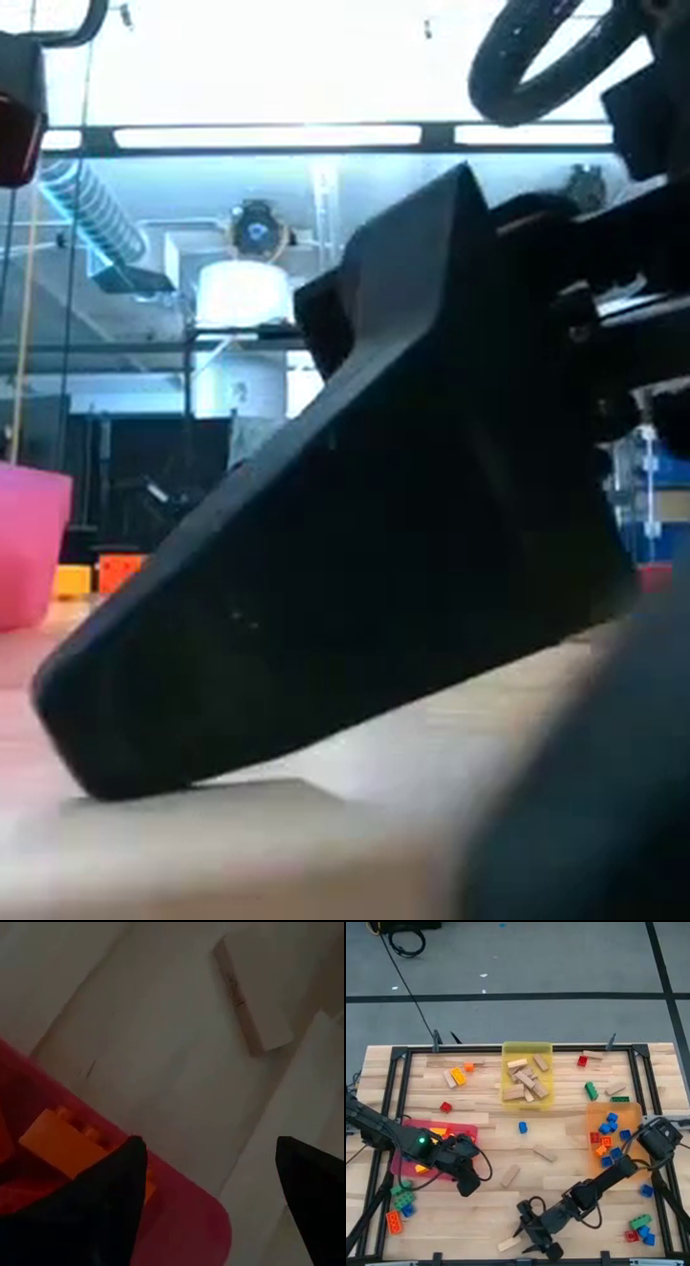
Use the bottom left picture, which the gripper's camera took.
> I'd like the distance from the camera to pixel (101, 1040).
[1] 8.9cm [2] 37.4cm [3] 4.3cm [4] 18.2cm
4
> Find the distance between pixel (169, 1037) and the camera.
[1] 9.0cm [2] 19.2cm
2
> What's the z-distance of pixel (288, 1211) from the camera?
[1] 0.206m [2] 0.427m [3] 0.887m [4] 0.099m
1
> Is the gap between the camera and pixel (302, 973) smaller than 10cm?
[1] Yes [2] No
2
